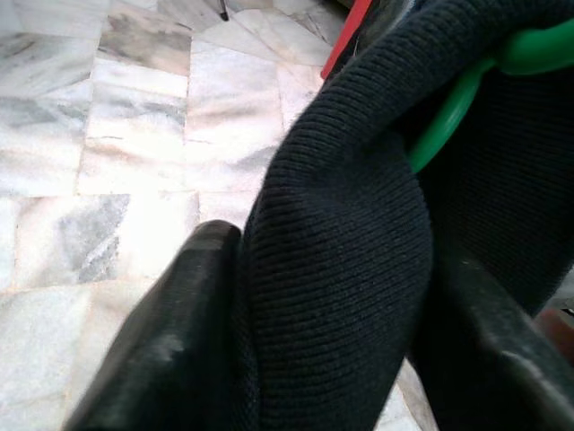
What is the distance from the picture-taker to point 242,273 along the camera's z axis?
72mm

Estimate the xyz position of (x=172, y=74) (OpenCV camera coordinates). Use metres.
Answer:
(-0.390, -0.465, 1.184)

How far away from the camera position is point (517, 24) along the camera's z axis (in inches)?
2.32

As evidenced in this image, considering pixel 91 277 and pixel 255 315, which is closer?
pixel 255 315

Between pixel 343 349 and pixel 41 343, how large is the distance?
84.5cm

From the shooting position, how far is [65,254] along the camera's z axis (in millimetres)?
806

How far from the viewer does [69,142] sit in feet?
3.14

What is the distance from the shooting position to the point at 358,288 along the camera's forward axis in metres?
0.06

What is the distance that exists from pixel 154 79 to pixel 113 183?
41.8 cm

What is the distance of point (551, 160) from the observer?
74mm

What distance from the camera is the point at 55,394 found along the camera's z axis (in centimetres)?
66.6

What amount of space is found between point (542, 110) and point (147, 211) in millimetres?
933

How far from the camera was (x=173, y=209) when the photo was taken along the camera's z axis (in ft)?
3.04

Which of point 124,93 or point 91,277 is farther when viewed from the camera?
point 124,93

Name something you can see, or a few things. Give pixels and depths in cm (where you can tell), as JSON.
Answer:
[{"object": "green hanger", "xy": [449, 117]}, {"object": "knit cloth", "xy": [349, 268], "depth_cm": 6.1}]

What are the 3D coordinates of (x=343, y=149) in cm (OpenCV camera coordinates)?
(0.9, -1.1, 6.2)

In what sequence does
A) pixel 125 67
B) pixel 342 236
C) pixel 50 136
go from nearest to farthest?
pixel 342 236, pixel 50 136, pixel 125 67

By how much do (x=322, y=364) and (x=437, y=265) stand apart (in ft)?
0.10
